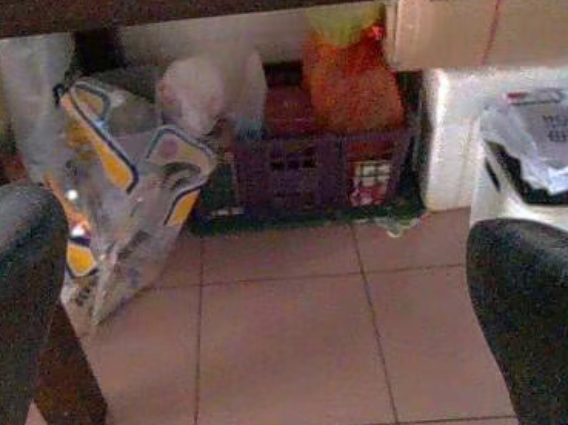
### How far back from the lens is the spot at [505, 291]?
0.095 m.

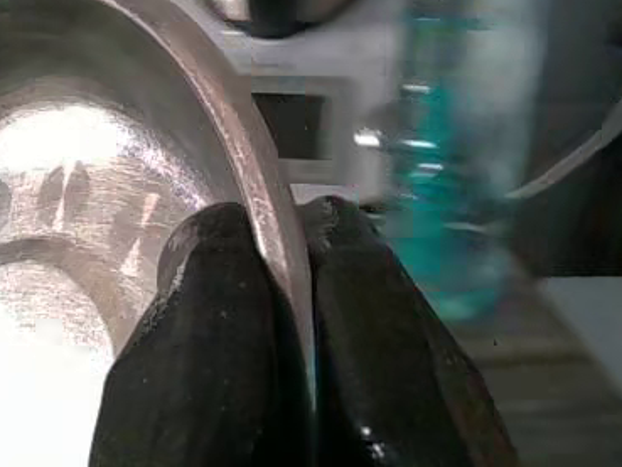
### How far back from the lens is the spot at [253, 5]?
0.486 m.

